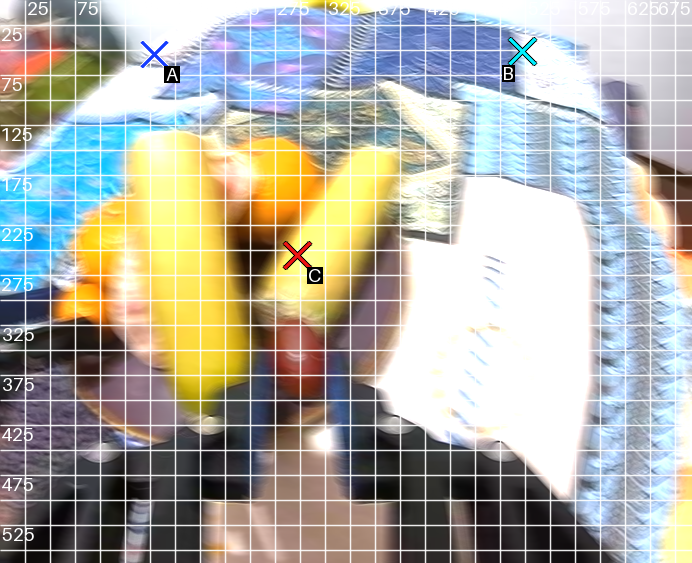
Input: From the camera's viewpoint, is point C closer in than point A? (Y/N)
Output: Y
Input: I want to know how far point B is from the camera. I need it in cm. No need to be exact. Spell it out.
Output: Thirty centimetres
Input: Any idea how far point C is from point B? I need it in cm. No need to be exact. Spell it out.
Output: Thirty-eight centimetres
